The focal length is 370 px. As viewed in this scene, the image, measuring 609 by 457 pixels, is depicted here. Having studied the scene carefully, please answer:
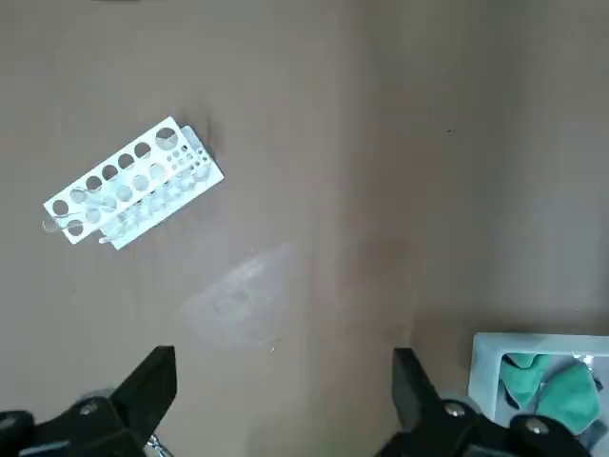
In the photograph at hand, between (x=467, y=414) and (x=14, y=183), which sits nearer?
(x=467, y=414)

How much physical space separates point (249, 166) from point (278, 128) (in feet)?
0.252

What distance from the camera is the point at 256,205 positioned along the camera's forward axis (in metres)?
0.614

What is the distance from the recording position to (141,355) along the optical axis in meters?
0.651

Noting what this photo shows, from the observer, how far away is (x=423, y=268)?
634mm

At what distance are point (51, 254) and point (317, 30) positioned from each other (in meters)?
0.574

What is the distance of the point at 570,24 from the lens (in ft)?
1.897

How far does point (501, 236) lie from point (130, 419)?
2.085 ft

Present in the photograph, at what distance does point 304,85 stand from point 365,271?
0.323m

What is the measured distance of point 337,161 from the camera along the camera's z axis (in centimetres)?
60.5

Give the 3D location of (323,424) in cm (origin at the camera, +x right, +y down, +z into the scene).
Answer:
(3.1, 35.1, 67.6)

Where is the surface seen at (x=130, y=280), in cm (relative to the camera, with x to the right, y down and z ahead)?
(-30.1, 8.0, 63.1)

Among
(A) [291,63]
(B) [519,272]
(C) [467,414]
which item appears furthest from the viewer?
(B) [519,272]

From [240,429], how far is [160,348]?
585 millimetres

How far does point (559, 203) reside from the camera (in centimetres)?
62.0

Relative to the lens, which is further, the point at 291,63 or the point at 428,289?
the point at 428,289

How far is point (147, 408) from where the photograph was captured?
0.507ft

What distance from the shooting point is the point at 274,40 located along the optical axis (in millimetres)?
575

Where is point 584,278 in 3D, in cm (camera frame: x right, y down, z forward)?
(48.8, 7.8, 64.0)

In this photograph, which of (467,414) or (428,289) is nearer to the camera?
(467,414)

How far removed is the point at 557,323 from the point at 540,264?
0.115 meters

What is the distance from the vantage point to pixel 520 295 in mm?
644

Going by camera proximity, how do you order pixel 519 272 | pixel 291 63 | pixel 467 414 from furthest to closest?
pixel 519 272, pixel 291 63, pixel 467 414
